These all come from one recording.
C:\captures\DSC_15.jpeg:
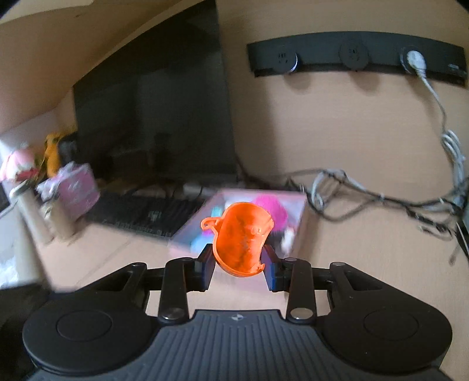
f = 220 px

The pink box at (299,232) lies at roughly 367 mm from the camera.
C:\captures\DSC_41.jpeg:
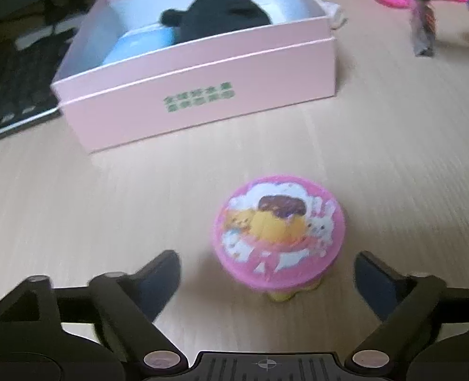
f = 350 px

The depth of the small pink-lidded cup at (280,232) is 143 mm.
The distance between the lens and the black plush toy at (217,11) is 240 mm.
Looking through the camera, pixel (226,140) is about 244 mm away.
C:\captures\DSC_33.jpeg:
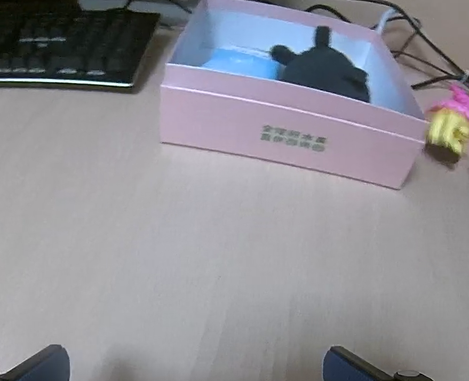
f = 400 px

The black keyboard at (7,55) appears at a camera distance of 336 mm.
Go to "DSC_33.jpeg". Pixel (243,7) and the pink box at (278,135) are 198 mm apart.
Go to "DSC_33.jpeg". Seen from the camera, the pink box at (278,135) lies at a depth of 287 mm.
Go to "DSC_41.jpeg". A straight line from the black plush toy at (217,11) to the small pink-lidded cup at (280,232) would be 179 mm long.
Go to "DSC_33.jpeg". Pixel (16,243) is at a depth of 218 mm.
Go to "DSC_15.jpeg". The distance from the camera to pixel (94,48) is 516 mm.
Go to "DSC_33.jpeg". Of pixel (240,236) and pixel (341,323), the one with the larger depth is pixel (240,236).
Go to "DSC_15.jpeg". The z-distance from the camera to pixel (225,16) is 390 mm.
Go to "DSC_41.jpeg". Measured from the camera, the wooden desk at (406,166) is 203 mm away.
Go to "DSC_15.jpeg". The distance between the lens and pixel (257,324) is 53 mm.
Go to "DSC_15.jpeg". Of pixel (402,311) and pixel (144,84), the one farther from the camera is pixel (144,84).
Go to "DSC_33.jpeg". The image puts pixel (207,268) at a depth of 227 mm.
